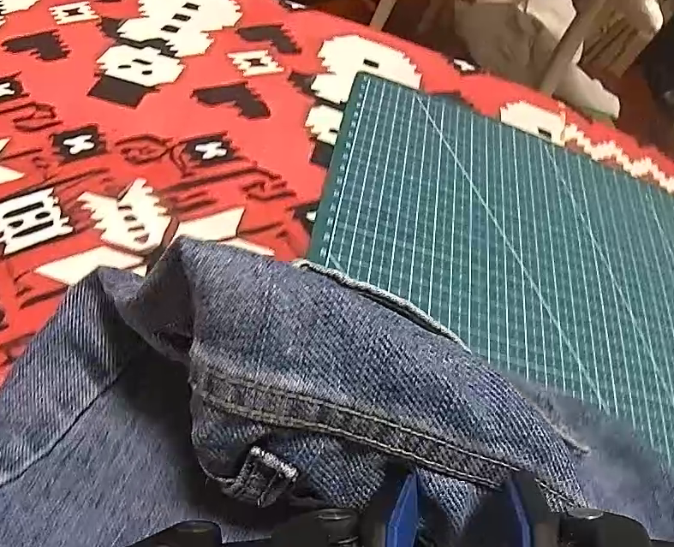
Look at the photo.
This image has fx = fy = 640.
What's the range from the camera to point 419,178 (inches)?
13.7 inches
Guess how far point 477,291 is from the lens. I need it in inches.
12.0 inches
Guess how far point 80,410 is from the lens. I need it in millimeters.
199 millimeters
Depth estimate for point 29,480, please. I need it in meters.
0.182 meters
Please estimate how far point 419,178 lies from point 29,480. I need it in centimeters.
24.9 centimeters
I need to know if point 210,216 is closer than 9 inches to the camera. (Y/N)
N
